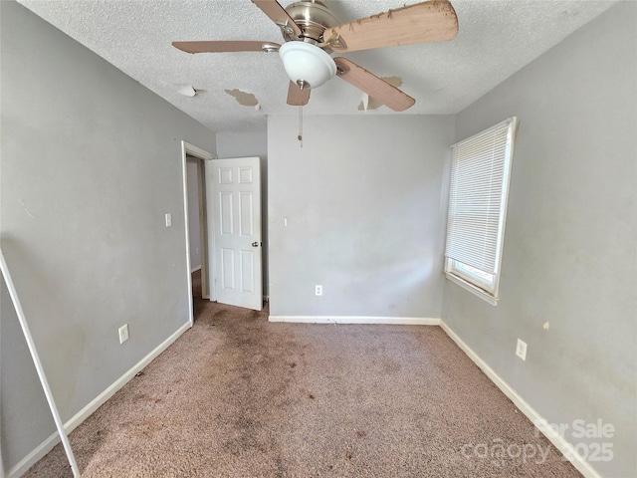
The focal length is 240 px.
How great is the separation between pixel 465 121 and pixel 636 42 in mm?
1306

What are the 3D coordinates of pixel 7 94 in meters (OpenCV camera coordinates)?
(-1.47, -0.68, 1.12)

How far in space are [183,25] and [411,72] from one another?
57.6 inches

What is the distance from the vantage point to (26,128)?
1.19 metres

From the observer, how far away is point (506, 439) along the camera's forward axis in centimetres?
140

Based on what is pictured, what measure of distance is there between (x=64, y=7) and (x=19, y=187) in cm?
91

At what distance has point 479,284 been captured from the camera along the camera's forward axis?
82.9 inches

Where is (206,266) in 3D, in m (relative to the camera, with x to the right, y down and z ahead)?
(-1.60, 0.39, 3.39)

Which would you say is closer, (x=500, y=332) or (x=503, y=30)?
(x=503, y=30)

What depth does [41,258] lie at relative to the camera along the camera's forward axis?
127cm

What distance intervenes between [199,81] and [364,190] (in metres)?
1.77

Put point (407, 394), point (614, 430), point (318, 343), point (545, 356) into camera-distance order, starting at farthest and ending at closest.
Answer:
point (318, 343) → point (407, 394) → point (545, 356) → point (614, 430)

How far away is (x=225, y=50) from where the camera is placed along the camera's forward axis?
1.10m

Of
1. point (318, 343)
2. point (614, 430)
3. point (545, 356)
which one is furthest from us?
point (318, 343)

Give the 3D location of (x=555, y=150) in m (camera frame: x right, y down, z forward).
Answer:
(1.40, -0.52, 1.40)

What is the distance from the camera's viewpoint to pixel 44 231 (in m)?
1.27

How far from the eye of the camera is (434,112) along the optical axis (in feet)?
7.96

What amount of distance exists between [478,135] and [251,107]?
211 centimetres

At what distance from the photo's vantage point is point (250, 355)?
2160mm

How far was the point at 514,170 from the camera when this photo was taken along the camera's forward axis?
5.54ft

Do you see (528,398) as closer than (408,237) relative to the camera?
Yes

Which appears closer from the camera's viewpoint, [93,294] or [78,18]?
[78,18]

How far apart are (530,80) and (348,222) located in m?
1.75
